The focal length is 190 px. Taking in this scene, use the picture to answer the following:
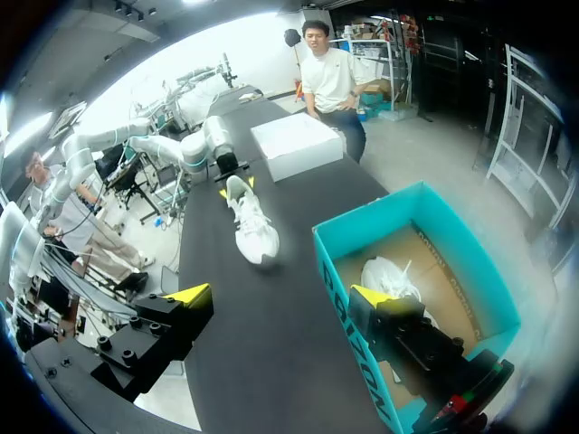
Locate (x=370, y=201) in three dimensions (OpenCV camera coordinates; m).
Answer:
(0.262, -0.054, 0.533)

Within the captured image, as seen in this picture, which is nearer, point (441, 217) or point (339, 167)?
point (441, 217)

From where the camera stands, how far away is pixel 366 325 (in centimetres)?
8.3

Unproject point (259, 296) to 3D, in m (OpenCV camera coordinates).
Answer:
(-0.058, 0.183, 0.427)

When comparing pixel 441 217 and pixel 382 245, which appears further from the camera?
pixel 382 245

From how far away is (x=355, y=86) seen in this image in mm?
1174

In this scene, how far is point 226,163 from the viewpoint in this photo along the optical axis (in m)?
0.606

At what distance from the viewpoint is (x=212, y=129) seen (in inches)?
25.73

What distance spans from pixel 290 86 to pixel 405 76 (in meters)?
2.994

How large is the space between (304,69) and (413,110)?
258.0 centimetres

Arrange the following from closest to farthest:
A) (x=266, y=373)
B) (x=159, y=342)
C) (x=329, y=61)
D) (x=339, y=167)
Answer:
(x=159, y=342)
(x=266, y=373)
(x=339, y=167)
(x=329, y=61)

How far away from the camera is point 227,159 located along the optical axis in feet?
1.958

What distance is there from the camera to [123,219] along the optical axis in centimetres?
245.4

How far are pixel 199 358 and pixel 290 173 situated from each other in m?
0.658

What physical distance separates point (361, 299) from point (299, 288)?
1.130 feet

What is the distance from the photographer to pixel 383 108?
252.7 centimetres

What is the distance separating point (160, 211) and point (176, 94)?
1.430 meters

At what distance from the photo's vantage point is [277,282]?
1.446ft

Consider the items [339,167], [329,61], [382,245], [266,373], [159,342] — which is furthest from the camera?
[329,61]

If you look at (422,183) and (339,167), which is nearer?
(422,183)

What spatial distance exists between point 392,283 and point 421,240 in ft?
0.674

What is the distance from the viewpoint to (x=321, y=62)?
1067mm

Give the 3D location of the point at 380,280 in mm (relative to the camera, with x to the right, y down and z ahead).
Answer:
(178, 113, 306)
